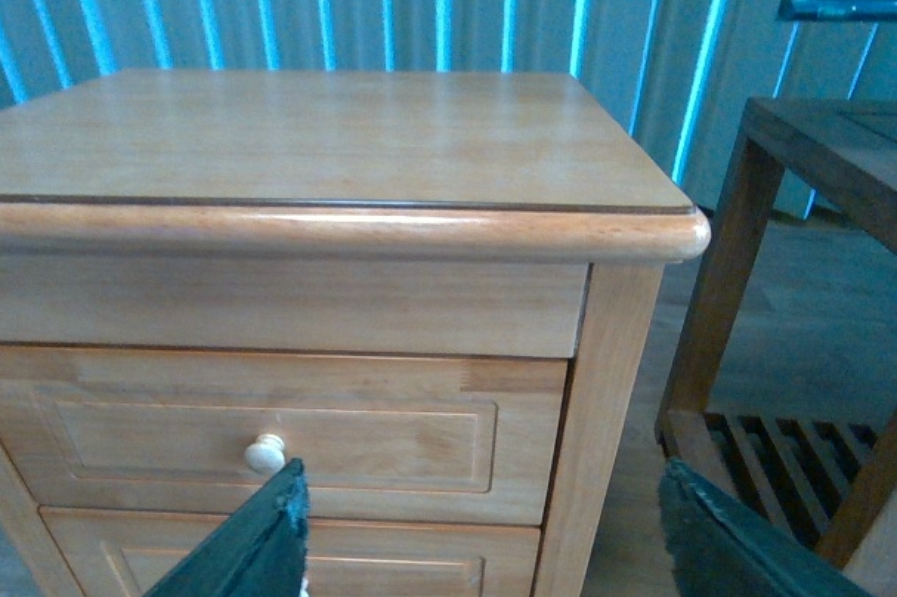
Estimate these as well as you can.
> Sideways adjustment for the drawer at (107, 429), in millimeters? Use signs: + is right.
-220
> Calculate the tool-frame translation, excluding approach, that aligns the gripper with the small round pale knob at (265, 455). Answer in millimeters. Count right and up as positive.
-110, -179
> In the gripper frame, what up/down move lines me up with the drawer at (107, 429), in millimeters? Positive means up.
-176
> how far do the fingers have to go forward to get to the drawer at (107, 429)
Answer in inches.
9.1
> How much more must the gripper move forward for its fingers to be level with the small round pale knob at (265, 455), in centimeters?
20.8
